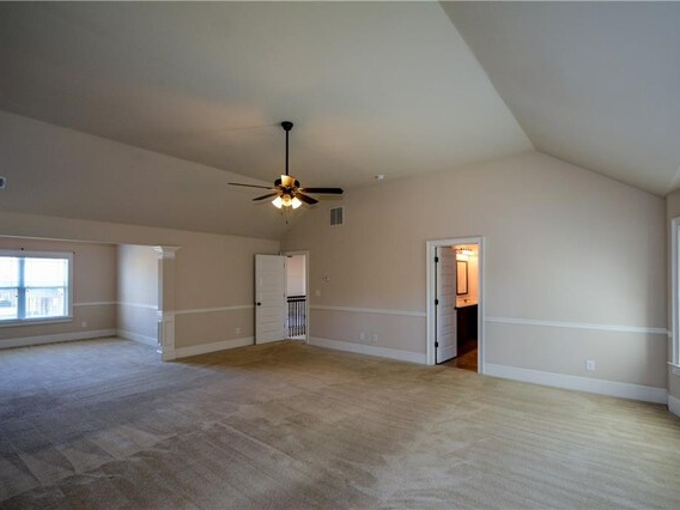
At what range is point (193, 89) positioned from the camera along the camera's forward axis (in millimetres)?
3287

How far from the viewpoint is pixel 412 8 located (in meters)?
2.25

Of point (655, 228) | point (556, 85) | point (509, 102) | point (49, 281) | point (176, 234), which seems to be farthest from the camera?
point (49, 281)

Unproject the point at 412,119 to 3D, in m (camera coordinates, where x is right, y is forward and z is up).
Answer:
(0.81, 3.91, 1.50)

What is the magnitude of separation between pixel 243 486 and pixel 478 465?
6.11ft

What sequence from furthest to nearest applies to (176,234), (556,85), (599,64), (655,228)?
1. (176,234)
2. (655,228)
3. (556,85)
4. (599,64)

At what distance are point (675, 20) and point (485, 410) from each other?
147 inches

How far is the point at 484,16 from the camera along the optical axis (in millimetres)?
2233

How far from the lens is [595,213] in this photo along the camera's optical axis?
14.8ft

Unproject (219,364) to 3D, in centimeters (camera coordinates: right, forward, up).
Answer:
(-208, 623, -190)

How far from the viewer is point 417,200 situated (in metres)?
6.18

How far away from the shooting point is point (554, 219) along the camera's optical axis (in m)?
4.81

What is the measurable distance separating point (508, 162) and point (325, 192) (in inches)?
117

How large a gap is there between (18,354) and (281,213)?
5825 mm

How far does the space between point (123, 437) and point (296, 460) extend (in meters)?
1.78

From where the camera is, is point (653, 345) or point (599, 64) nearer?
point (599, 64)

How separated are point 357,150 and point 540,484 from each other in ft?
13.4

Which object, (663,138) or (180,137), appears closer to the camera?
(663,138)

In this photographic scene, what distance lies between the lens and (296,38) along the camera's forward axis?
2562mm

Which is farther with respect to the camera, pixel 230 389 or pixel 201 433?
pixel 230 389

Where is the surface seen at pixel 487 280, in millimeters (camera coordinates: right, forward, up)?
(2261, 5360, -393)

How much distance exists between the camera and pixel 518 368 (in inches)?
200

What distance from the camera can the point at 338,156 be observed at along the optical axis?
5.12 meters
